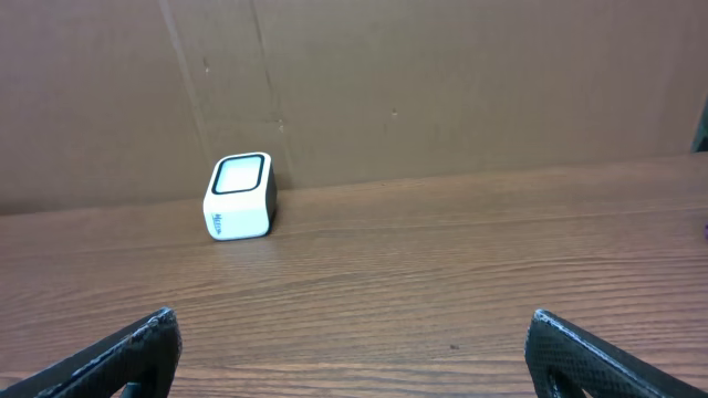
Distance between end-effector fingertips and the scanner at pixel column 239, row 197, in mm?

433

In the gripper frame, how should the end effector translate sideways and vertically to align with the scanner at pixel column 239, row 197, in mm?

left: 157, then down: 135

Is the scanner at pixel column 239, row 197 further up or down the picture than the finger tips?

up

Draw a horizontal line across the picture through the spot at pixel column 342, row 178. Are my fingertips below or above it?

below

